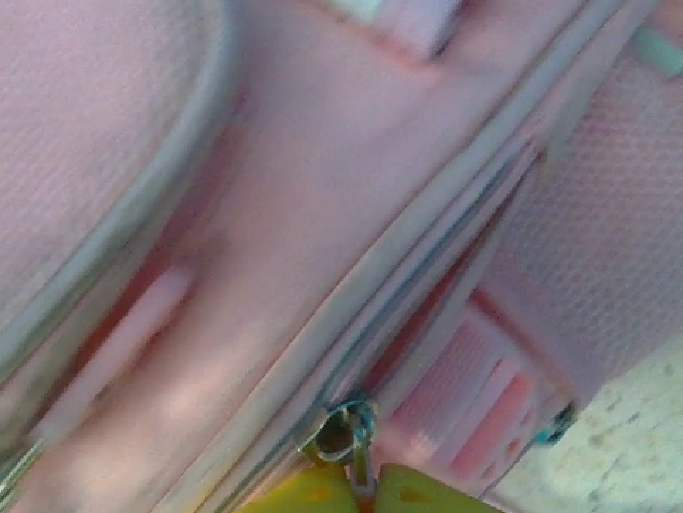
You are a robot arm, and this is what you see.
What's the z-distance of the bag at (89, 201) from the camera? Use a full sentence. The bag at (89, 201) is at a depth of 8.6 centimeters.
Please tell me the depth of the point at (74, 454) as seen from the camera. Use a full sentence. The distance between the lens and the point at (74, 454) is 8.9 centimeters.
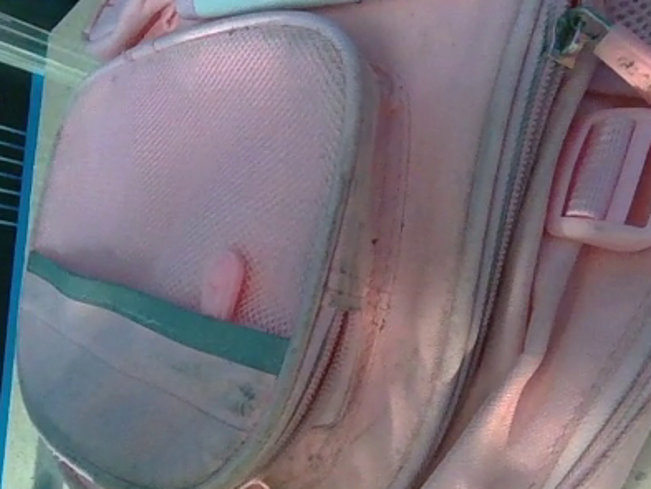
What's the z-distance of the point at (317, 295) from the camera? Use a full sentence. The point at (317, 295) is at a depth of 16.0 centimeters.
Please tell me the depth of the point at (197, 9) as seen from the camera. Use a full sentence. The distance between the lens and the point at (197, 9) is 23.7 centimeters.
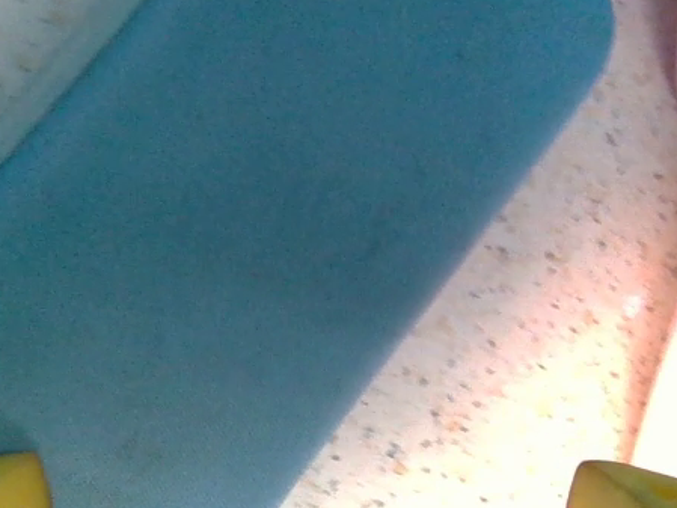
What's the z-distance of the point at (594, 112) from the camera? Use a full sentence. The point at (594, 112) is at a depth of 16.9 centimeters.
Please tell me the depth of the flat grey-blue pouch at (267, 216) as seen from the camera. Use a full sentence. The distance between the lens and the flat grey-blue pouch at (267, 216) is 10.4 centimeters.
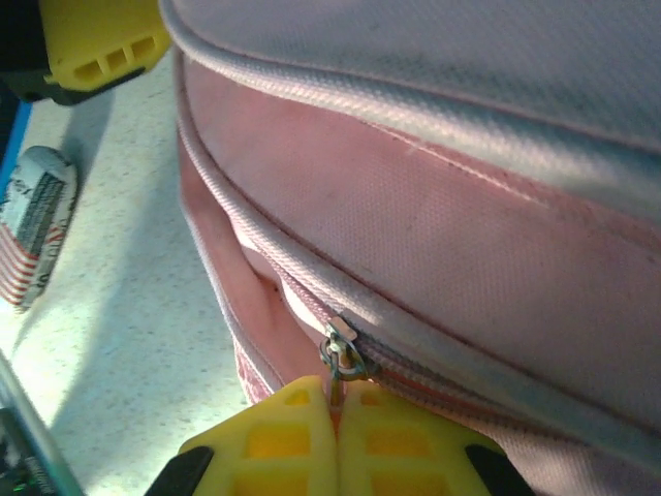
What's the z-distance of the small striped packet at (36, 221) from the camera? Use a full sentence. The small striped packet at (36, 221) is at a depth of 34.2 centimeters.
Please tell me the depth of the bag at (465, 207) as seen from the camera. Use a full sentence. The distance between the lens and the bag at (465, 207) is 7.6 centimeters.
